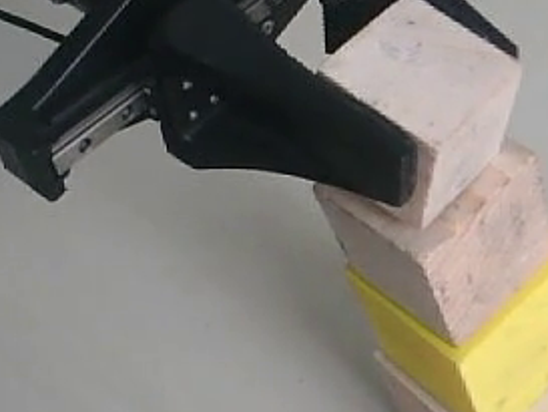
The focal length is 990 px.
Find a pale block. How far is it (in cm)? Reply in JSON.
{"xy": [414, 65], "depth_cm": 25.5}
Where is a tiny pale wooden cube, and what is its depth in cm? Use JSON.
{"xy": [454, 270], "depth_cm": 29.3}
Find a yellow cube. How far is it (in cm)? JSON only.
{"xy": [490, 376], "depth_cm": 33.2}
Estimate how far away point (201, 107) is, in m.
0.271
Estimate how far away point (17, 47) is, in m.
0.737
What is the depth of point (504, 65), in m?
0.253
